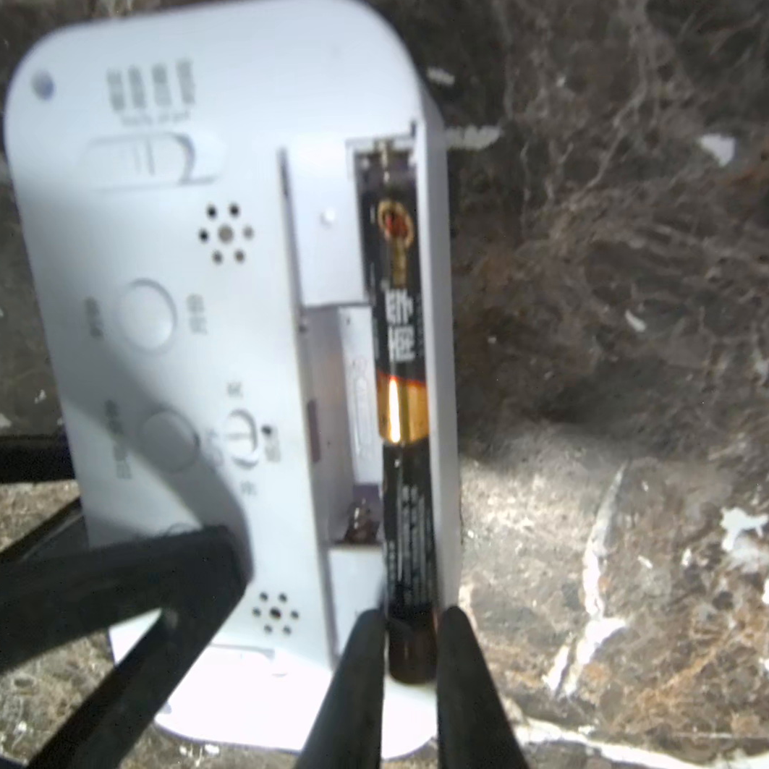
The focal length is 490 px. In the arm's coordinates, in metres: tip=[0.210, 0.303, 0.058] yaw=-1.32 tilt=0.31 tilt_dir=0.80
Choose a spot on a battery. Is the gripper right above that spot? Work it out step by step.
Battery: at (387, 179)
Going straight down, the gripper lands at: (410, 625)
Error right in the image ≈ -0.005 m
Error up in the image ≈ 0.078 m
Image right, in the arm's axes = (cos(yaw), sin(yaw)) = (cos(-1.32), sin(-1.32)) = (0.248, -0.969)
Image up, in the arm's axes = (-sin(yaw), cos(yaw)) = (0.969, 0.248)
Move = error right × image right + error up × image up = -0.005 × (0.248, -0.969) + 0.078 × (0.969, 0.248) = (0.074, 0.024) m
New position = tip + move = (0.210, 0.303) + (0.074, 0.024) = (0.284, 0.327) m
Length of the move = √(0.074² + 0.024²) = 0.078 m
Lined up (within 0.02 m)? 0.078 ≥ 0.02, so no
